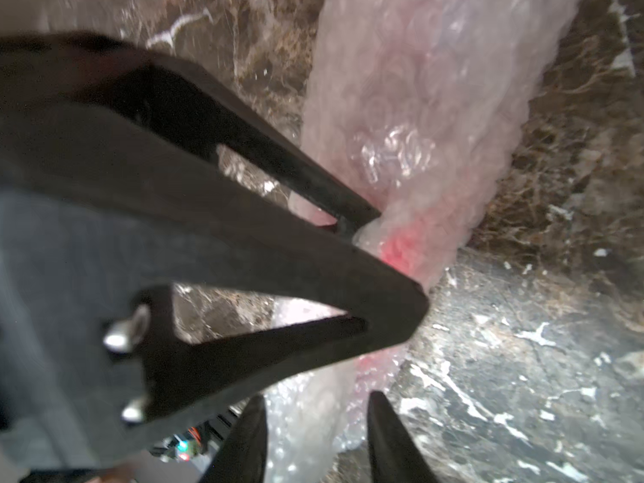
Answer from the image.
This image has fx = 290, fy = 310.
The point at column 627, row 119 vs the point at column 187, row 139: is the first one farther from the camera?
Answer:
Yes
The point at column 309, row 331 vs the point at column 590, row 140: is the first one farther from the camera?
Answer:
No
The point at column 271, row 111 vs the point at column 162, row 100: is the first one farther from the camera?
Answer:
Yes
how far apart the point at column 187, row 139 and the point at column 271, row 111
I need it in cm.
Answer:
12.6 centimeters
